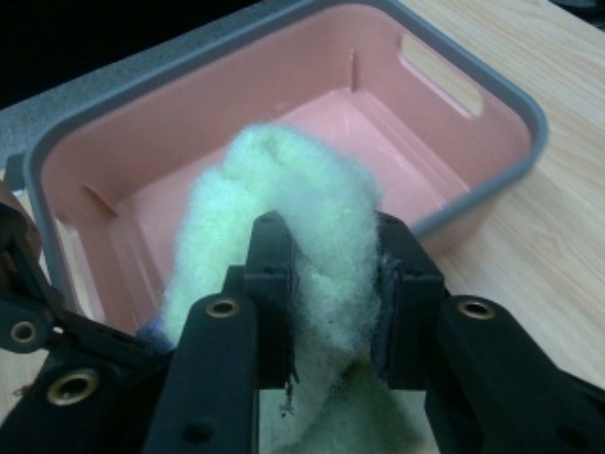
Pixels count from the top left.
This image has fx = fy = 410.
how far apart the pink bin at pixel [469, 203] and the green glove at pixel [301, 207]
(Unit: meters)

0.138 m

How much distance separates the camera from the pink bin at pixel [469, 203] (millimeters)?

202 mm

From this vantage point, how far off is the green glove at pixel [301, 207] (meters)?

0.090 m

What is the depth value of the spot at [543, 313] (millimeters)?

257 mm

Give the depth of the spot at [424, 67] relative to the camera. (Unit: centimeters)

31.5 cm

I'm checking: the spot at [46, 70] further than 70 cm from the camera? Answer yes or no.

Yes

